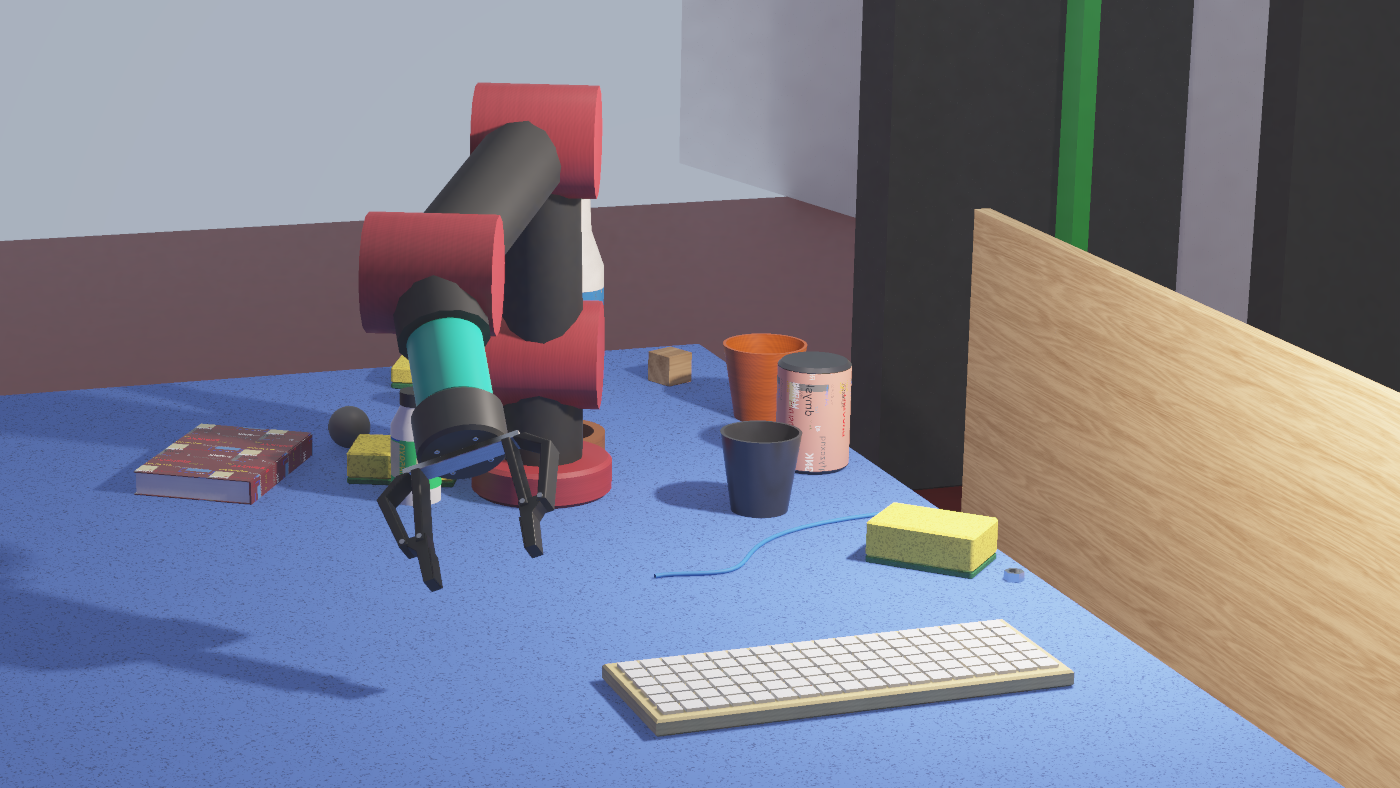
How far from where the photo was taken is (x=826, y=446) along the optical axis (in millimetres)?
2895

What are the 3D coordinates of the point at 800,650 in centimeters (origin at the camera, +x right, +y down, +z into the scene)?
(8.2, 20.9, 237.6)

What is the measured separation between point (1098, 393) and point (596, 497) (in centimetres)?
70.3

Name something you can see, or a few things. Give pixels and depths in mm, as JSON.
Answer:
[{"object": "block", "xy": [669, 366], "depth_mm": 3209}, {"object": "keyboard", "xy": [833, 676], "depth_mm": 2317}]

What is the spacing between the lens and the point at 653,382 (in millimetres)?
3233

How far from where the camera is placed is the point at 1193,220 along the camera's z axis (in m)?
6.514

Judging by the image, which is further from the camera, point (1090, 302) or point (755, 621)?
point (1090, 302)

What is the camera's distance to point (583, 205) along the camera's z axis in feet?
10.294

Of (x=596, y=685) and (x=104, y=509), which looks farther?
(x=104, y=509)

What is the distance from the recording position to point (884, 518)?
104.07 inches

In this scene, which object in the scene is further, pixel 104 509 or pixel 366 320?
pixel 104 509

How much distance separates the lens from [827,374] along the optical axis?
2.874 metres

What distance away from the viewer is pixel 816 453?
2894mm

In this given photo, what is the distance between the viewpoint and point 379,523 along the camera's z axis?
272.8 centimetres

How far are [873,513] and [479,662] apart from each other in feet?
1.752

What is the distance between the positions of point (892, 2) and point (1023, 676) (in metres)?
2.848

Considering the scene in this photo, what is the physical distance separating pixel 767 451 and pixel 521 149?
1.233ft

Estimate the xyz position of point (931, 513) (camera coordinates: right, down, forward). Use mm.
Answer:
(211, 109, 2660)
